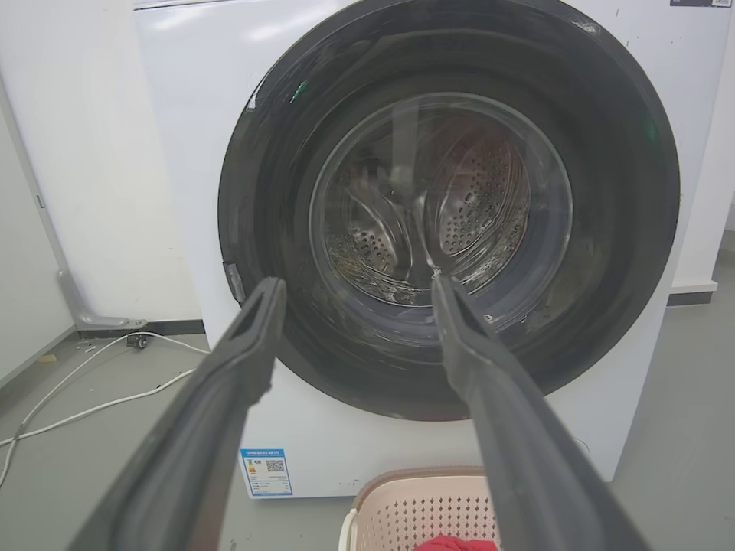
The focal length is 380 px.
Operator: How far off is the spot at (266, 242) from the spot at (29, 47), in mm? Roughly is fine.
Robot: Just about 975 mm.
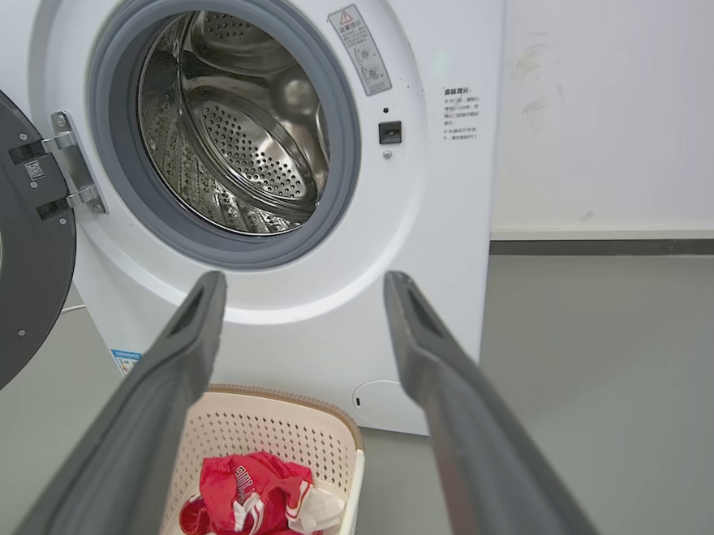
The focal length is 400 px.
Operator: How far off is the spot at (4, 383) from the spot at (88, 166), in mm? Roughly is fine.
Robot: Just about 305 mm.
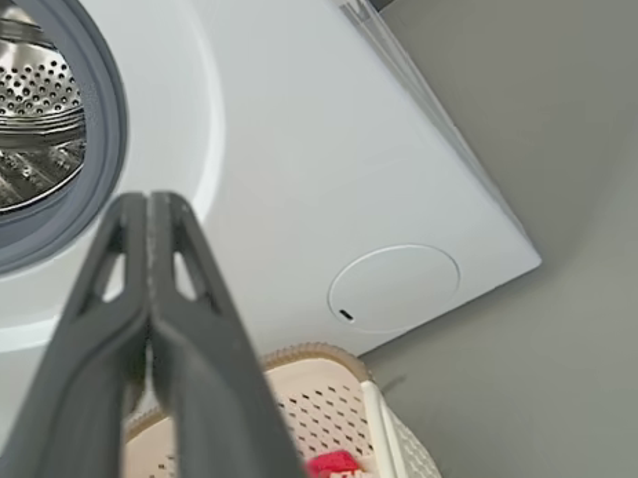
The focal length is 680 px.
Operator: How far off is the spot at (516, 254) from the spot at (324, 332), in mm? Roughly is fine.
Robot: Just about 180 mm.
